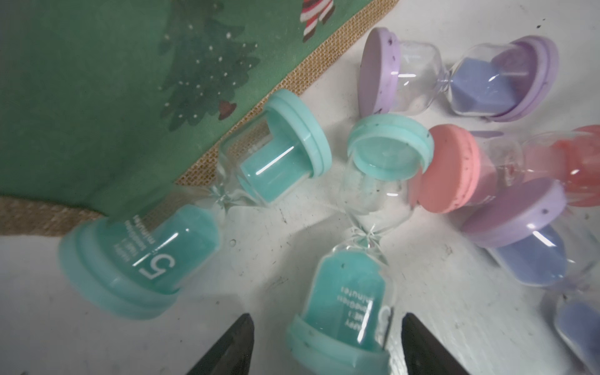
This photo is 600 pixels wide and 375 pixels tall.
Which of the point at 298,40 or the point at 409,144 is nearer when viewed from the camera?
the point at 409,144

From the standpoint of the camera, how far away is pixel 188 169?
0.396 ft

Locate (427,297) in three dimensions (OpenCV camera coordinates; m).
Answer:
(0.066, 0.054, 0.121)

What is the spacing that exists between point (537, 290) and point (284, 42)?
0.20 meters

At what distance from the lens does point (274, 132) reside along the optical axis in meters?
0.10

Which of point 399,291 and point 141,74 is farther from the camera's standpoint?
point 399,291

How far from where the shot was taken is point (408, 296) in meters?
0.12

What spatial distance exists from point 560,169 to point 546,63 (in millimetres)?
58

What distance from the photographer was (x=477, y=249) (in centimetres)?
12.9

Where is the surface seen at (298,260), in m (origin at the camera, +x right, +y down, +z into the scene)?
(-0.008, 0.035, 0.122)

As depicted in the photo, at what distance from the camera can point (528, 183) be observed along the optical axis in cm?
10.5

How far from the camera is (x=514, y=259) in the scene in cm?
10.6

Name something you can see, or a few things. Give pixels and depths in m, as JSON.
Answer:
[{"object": "teal hourglass", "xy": [152, 259], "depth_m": 0.076}]

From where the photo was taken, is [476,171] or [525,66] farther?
[525,66]

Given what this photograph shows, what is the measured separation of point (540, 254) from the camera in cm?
10.0

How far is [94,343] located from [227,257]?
0.239 ft

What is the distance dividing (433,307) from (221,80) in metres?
0.16

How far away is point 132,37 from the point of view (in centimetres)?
6.7
